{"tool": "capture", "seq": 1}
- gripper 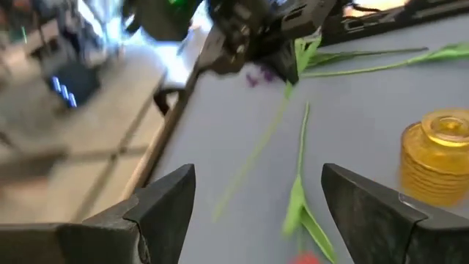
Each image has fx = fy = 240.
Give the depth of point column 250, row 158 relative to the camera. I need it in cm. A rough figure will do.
41 centimeters

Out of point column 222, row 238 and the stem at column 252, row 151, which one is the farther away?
the stem at column 252, row 151

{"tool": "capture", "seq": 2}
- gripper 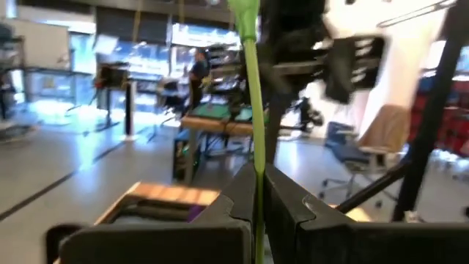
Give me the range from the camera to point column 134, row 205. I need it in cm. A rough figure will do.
64 centimeters

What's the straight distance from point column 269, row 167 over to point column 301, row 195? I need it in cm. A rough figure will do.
3 centimeters

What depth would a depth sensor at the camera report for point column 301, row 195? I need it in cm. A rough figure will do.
7 centimeters

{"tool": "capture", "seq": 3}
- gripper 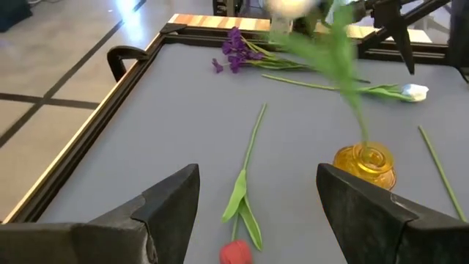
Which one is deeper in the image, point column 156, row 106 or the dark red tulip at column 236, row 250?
point column 156, row 106

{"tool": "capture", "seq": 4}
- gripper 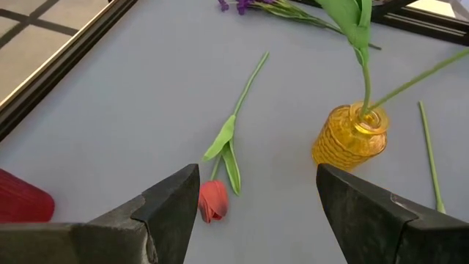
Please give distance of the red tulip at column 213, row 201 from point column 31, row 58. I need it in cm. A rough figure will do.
182 centimeters

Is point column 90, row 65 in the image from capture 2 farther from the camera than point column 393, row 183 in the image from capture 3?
yes

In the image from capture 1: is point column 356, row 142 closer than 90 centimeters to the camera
yes

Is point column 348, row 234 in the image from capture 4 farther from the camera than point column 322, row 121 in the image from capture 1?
no

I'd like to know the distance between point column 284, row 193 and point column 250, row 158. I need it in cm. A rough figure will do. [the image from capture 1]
9 centimeters

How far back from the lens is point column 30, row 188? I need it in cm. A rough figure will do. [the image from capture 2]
221 centimeters

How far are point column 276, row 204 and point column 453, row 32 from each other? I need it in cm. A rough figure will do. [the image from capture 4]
60 centimeters

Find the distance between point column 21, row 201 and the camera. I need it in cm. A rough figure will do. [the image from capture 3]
33 centimeters

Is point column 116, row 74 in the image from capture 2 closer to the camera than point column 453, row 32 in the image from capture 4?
no

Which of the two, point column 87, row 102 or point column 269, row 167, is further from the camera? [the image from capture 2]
point column 87, row 102

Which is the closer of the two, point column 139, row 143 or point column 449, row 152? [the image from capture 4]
point column 139, row 143

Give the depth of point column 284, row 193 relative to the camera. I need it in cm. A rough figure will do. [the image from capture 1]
34 centimeters

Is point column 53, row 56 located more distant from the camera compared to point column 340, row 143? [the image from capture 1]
yes

